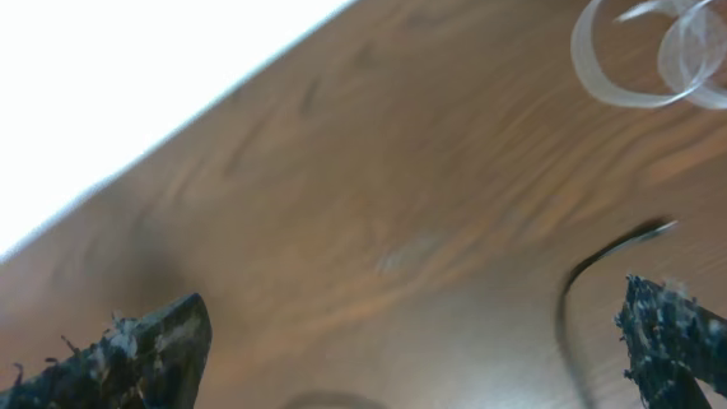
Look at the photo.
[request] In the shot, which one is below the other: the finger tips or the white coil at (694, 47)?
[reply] the finger tips
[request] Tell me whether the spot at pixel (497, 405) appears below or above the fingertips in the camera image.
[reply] below
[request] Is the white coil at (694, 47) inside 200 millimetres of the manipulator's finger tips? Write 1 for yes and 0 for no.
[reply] 0
